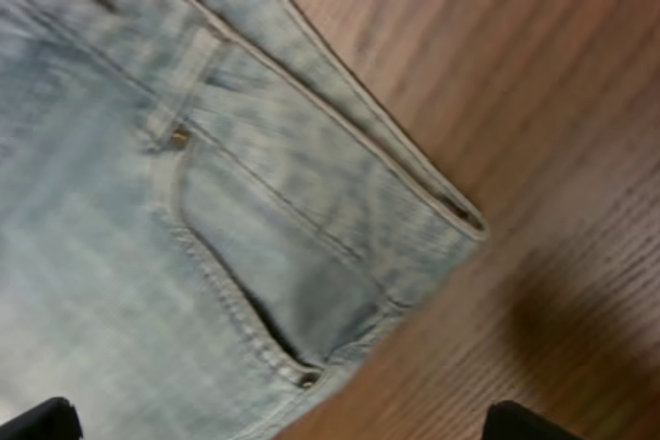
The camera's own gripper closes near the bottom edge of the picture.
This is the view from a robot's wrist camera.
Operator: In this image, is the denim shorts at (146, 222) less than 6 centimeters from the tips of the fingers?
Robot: no
